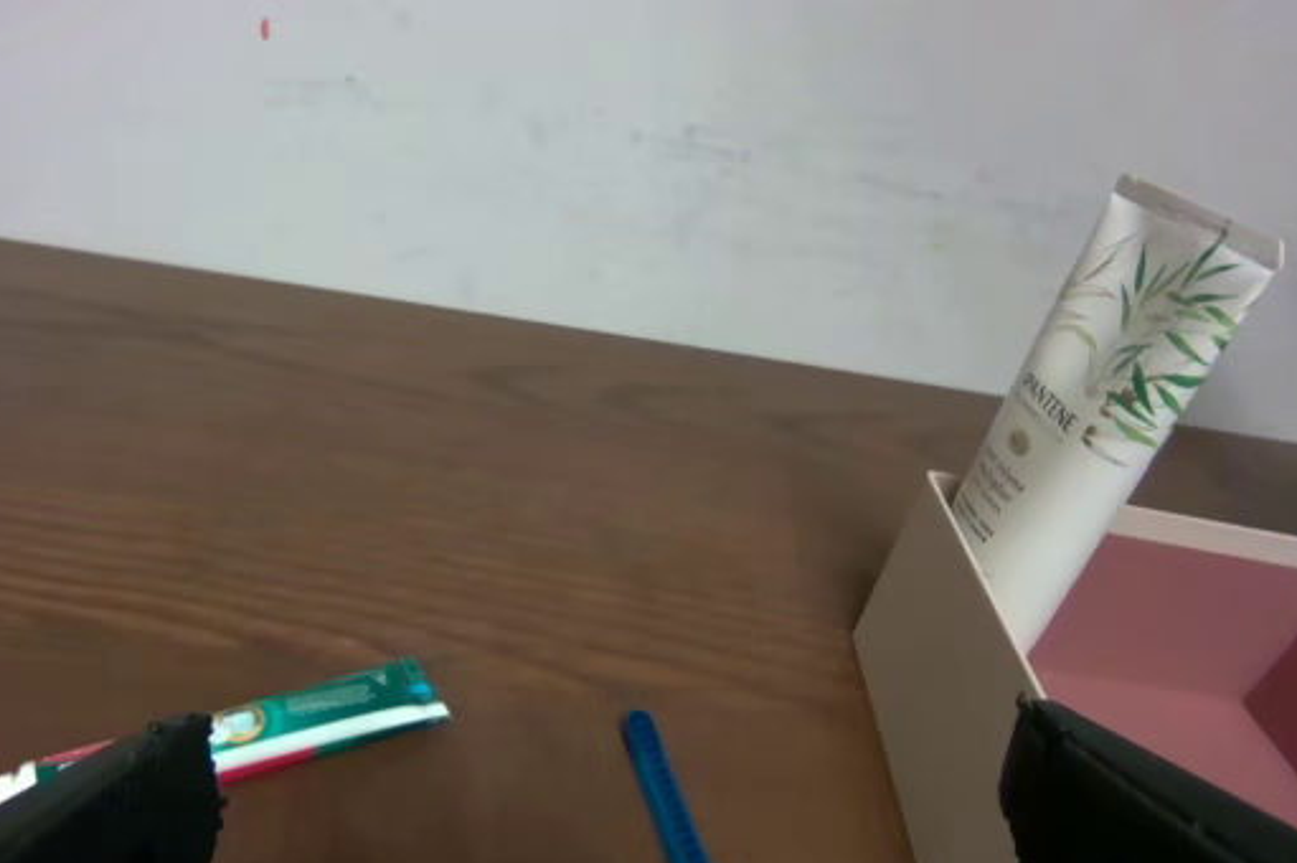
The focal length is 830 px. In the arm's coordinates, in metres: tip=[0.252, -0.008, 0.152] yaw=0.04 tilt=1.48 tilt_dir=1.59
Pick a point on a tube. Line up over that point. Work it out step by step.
Tube: at (1173, 267)
Spot straight below the gripper: below the picture
Offset right in the picture ≈ 0.162 m
Offset up in the picture ≈ 0.165 m
Picture right, in the arm's axes = (cos(yaw), sin(yaw)) = (cos(0.04), sin(0.04)) = (0.999, 0.040)
Picture up, in the arm's axes = (-sin(yaw), cos(yaw)) = (-0.040, 0.999)
Move = offset right * picture right + offset up * picture up = 0.162 * (0.999, 0.040) + 0.165 * (-0.040, 0.999) = (0.155, 0.171) m
Goal = tip + move = (0.252, -0.008) + (0.155, 0.171) = (0.407, 0.163) m
Length of the move = sqrt(0.155^2 + 0.171^2) = 0.231 m
Lined up to begin with (within 0.02 m)? 0.231 >= 0.02, so no
